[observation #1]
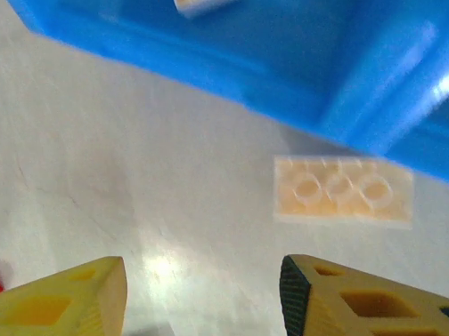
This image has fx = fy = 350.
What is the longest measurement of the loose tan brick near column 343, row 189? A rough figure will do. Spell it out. six centimetres
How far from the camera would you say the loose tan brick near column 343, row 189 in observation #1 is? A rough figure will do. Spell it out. seventeen centimetres
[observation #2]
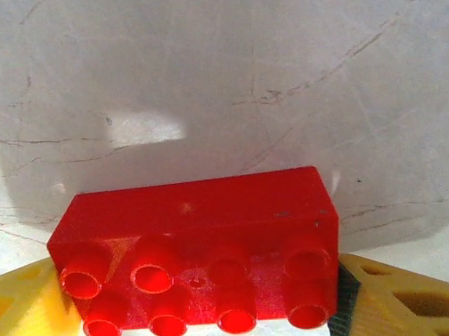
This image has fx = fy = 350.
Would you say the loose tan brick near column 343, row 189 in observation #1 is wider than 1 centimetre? yes
